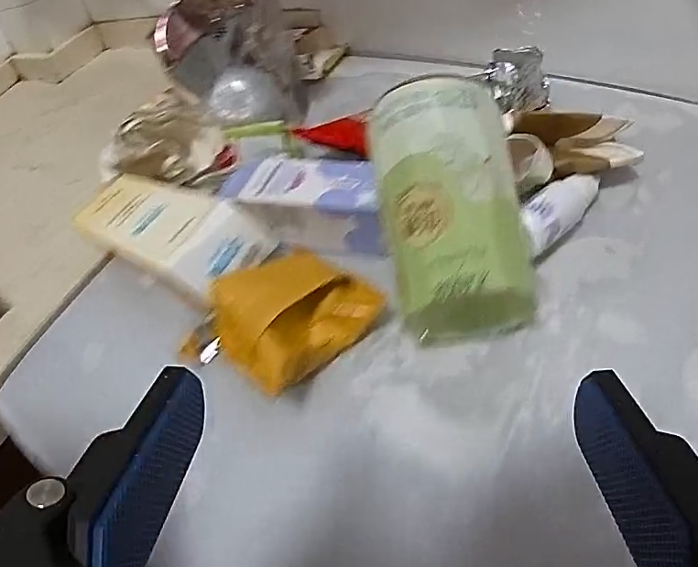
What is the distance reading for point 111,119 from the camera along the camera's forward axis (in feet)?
1.725

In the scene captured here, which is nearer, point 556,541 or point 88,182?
point 556,541

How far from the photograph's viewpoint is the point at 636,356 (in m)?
0.228

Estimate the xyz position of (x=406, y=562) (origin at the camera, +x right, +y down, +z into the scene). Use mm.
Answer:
(21, 109, 200)

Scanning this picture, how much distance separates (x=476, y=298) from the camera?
0.217 meters

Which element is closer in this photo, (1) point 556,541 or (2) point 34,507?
(2) point 34,507

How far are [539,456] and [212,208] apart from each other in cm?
20.5

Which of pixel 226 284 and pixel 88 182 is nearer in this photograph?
pixel 226 284

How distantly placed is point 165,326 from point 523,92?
26.2 cm

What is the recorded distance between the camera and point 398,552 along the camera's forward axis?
0.203m

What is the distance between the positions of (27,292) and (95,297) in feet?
0.236

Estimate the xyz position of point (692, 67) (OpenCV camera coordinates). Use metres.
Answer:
(0.233, -0.143, 0.310)

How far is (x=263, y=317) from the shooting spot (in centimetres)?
24.6

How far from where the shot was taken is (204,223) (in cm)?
28.9

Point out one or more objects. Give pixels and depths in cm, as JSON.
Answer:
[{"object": "orange bag", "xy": [292, 329], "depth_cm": 25.3}, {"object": "yellow carton", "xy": [178, 234], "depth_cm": 29.4}, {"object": "green cup", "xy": [448, 210], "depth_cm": 22.1}]

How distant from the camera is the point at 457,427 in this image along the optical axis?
0.764ft

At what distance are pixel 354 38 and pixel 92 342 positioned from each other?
334 millimetres

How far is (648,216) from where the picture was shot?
0.277m
